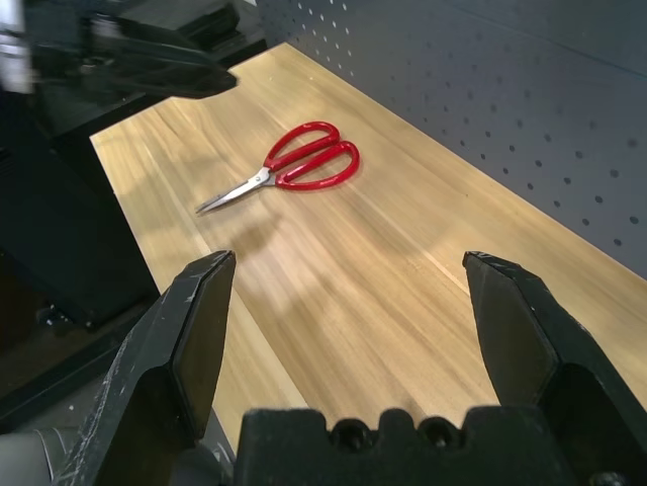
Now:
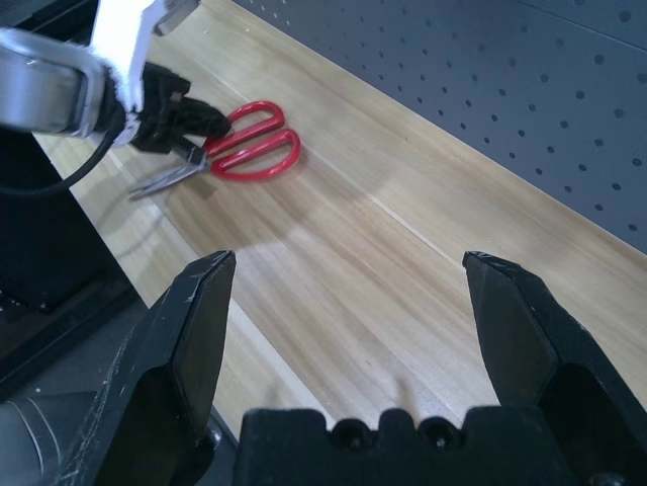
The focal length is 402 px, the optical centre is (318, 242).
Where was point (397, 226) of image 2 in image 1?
[452, 288]
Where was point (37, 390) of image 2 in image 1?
[71, 408]
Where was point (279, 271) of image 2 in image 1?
[321, 324]
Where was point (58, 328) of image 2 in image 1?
[98, 348]
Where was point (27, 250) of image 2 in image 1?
[82, 269]
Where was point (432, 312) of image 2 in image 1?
[487, 390]
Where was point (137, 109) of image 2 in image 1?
moved
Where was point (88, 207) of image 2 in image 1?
[140, 238]
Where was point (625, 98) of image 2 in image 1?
out of view
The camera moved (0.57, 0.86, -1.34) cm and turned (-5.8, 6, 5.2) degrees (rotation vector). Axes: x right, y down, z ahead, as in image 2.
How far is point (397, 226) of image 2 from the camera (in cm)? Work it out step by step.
Match in image 1: (452, 288)
Lens distortion: small
Corrected for the turn = (452, 288) rotated by (5.8, -6, -5.2) degrees = (408, 236)
Disparity in x = 408 - 397 = 11 px
Pixels from centre = 408 - 318 = 90 px
Depth = (focal length * move right - pixels from centre * move ahead) / disparity = (402 * 0.57 - 90 * (-1.34)) / 11 = (229.14 - (-120.6)) / 11 = 349.74 / 11 = 31.8 cm
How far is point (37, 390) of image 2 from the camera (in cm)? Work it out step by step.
Match in image 1: (71, 408)
Lens distortion: small
Corrected for the turn = (71, 408) rotated by (5.8, -6, -5.2) degrees = (36, 396)
Disparity in y = 396 - 390 = 6 px, too small to triangulate
Depth by eye ~ 90.2 cm
